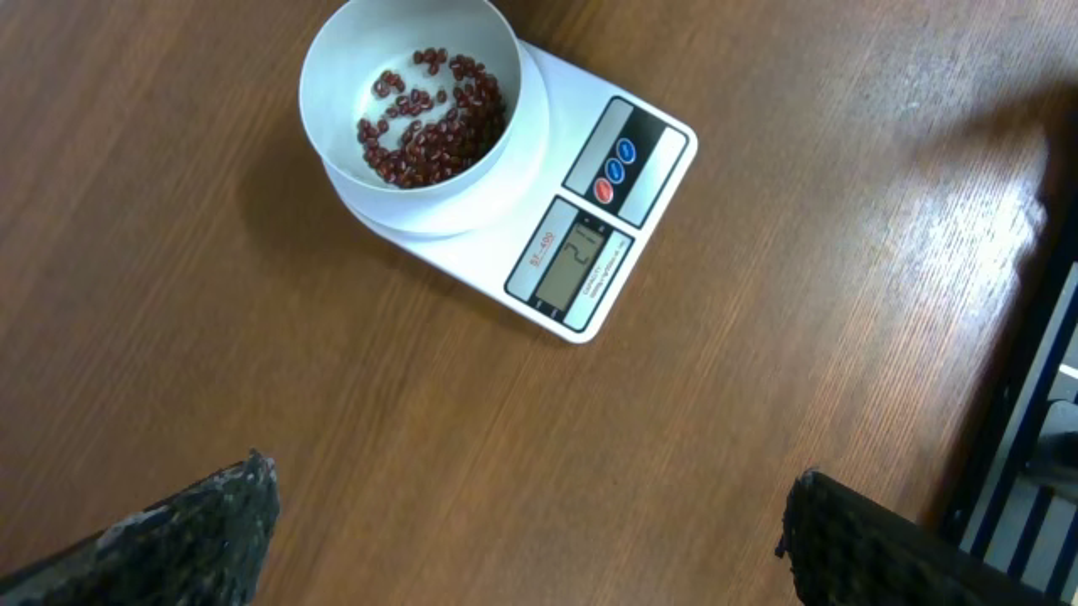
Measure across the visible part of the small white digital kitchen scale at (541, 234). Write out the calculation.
Actual size ≈ 15.2 cm
Opposite edges: (448, 274), (566, 64)
Size in pixels = √((566 − 448)² + (274 − 64)²) = 241 px
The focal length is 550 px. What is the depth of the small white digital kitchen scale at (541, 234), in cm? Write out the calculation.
Distance = focal length × actual size ÷ size in pixels = 550 × 15.2 ÷ 241 = 34.7 cm
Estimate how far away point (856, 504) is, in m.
0.080
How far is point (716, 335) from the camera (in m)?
0.339
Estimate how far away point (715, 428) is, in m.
0.331
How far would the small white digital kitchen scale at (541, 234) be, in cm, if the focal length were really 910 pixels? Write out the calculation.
Distance = focal length × actual size ÷ size in pixels = 910 × 15.2 ÷ 241 = 57.4 cm
